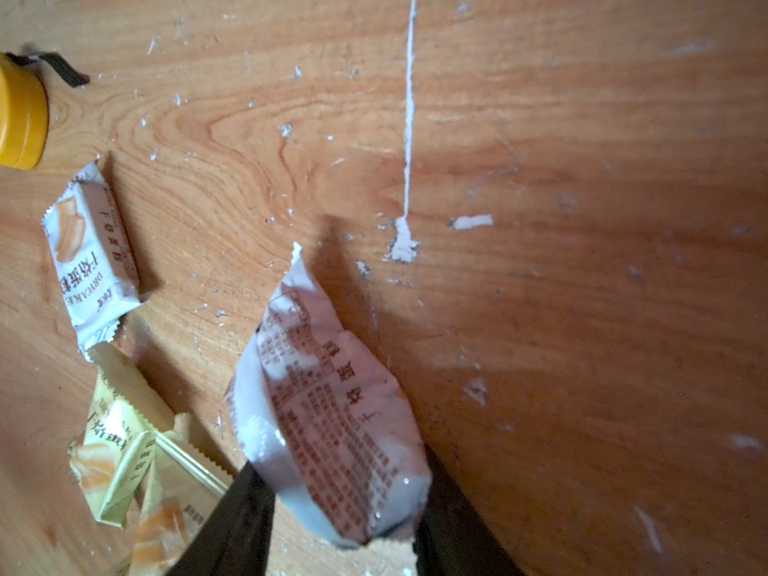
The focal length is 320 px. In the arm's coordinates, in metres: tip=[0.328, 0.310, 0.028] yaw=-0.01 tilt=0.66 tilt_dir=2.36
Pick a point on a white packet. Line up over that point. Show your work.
White packet: at (324, 421)
Spot straight below the gripper: (362, 445)
Gap right in the image ≈ 0.005 m, ignoring height (the point only appears left of the landing spot because of the viewpoint)
Gap up in the image ≈ 0.020 m
Image right, in the arm's axes = (cos(yaw), sin(yaw)) = (cos(-0.01), sin(-0.01)) = (1.000, -0.010)
Image up, in the arm's axes = (-sin(yaw), cos(yaw)) = (0.010, 1.000)
Move = gap right × image right + gap up × image up = 0.005 × (1.000, -0.010) + 0.020 × (0.010, 1.000) = (0.005, 0.020) m
New position = tip + move = (0.328, 0.310) + (0.005, 0.020) = (0.333, 0.330) m
Length of the move = √(0.005² + 0.020²) = 0.021 m
Lined up to begin with (within 0.02 m)? 0.021 ≥ 0.02, so no
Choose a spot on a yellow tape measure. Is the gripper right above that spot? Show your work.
Yellow tape measure: at (7, 114)
Spot straight below the gripper: (362, 445)
Gap right in the image ≈ -0.222 m
Gap up in the image ≈ 0.139 m
Image right, in the arm's axes = (cos(yaw), sin(yaw)) = (cos(-0.01), sin(-0.01)) = (1.000, -0.010)
Image up, in the arm's axes = (-sin(yaw), cos(yaw)) = (0.010, 1.000)
Move = gap right × image right + gap up × image up = -0.222 × (1.000, -0.010) + 0.139 × (0.010, 1.000) = (-0.221, 0.141) m
New position = tip + move = (0.328, 0.310) + (-0.221, 0.141) = (0.107, 0.451) m
Length of the move = √((-0.221)² + 0.141²) = 0.262 m
Lined up (within 0.02 m)? 0.262 ≥ 0.02, so no
